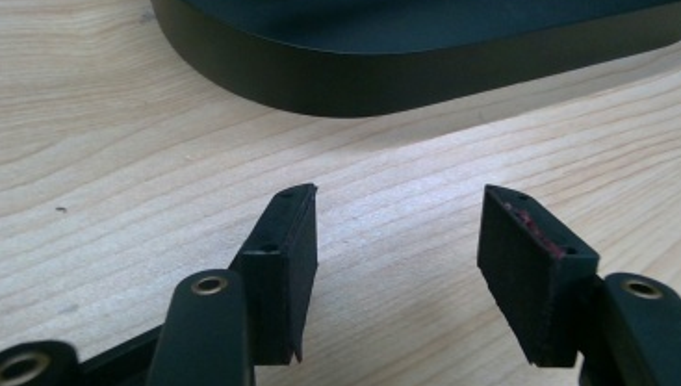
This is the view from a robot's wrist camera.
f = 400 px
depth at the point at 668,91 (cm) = 18
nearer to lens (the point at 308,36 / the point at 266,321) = point at 266,321
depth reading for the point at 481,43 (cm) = 13
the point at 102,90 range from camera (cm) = 14
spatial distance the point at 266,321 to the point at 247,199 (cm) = 6
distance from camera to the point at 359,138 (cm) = 14
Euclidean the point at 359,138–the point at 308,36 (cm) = 5
